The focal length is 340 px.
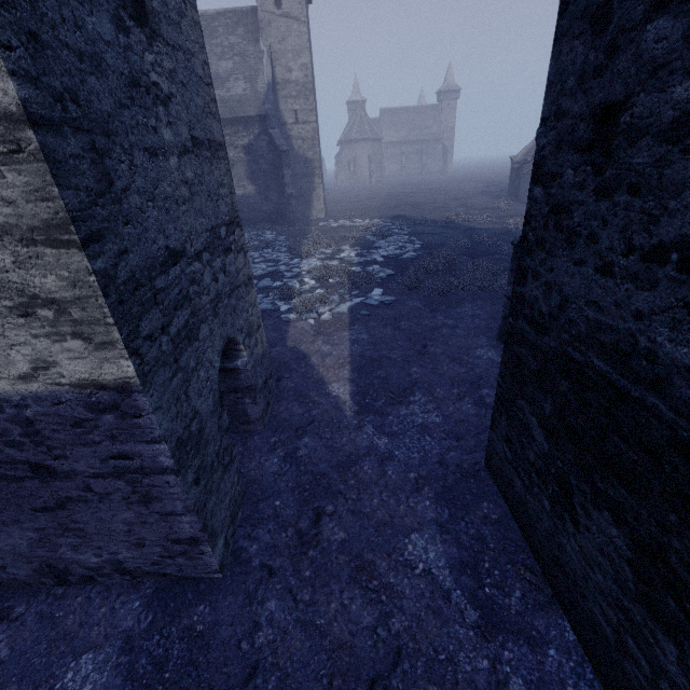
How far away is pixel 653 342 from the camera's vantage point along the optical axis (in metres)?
1.98

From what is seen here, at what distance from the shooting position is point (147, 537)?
3.35 m

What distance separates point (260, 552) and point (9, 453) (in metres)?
2.56

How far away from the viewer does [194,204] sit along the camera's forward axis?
3611 millimetres

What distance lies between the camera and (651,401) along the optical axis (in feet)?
6.64

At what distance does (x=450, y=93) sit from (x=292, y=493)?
288ft

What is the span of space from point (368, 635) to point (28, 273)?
3914 millimetres

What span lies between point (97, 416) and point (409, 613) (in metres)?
3.28

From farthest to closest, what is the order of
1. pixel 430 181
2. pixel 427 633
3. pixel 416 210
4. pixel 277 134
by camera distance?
pixel 430 181 → pixel 416 210 → pixel 277 134 → pixel 427 633

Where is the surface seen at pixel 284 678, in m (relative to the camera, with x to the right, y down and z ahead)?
(-0.52, 2.84, 2.94)

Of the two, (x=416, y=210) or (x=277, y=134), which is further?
(x=416, y=210)

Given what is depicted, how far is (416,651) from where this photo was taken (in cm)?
304

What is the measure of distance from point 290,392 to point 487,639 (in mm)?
4577

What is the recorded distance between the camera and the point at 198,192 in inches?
147

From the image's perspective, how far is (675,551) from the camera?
1.97 m

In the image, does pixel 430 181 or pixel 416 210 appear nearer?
pixel 416 210

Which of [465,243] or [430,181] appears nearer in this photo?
[465,243]

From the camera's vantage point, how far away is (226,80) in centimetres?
2259

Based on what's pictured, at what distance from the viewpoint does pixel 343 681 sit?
9.49 feet

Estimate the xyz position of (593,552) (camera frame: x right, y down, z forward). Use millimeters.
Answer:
(1934, 1616, 2686)

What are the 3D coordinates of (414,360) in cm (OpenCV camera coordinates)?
(148, 33, 737)

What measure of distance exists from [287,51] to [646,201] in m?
28.5

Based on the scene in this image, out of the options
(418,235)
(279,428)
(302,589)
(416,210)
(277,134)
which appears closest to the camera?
(302,589)
